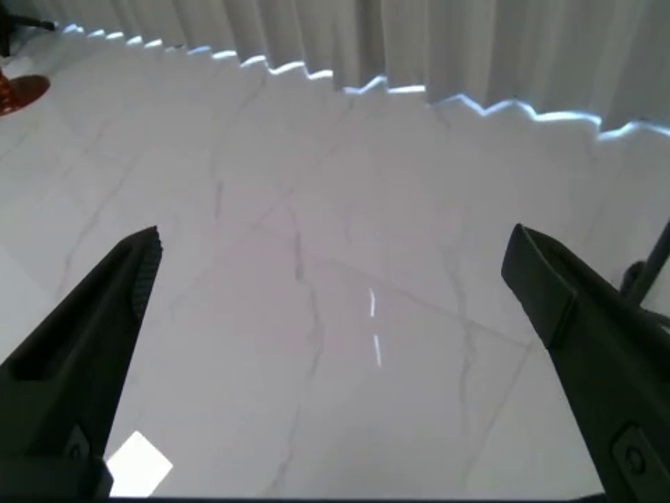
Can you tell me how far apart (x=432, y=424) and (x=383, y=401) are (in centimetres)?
10.3

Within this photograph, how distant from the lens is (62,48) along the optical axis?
7.456 feet

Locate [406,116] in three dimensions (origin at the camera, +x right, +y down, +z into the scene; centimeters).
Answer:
(22.9, -43.8, 149.8)

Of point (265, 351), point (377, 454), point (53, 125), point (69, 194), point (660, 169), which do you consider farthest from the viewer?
point (53, 125)

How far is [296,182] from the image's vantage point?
1.38 meters

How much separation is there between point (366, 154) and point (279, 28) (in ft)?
2.12

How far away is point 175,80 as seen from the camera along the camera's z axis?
6.106 feet

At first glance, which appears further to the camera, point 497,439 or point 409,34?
point 409,34

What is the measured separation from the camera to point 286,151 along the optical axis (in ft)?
4.82

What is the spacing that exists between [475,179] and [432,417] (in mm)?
682

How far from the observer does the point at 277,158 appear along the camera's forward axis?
1.46m

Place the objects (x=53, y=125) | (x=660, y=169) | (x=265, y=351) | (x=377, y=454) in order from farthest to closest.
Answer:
(x=53, y=125)
(x=660, y=169)
(x=265, y=351)
(x=377, y=454)

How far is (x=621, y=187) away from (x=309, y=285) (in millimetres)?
845

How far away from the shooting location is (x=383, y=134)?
1.46 metres

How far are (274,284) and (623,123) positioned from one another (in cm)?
104.7

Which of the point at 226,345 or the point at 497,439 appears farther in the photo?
the point at 226,345

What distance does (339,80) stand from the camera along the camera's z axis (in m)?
1.65

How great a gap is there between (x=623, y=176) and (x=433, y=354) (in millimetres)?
725

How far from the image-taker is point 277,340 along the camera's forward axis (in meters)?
1.05

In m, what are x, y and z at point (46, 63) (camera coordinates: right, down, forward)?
(-1.479, -0.966, 2.190)

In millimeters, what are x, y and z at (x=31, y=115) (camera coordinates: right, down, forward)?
(-1344, -604, 1885)

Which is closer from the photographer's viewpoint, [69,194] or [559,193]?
[559,193]

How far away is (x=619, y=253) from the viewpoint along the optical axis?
3.642 feet
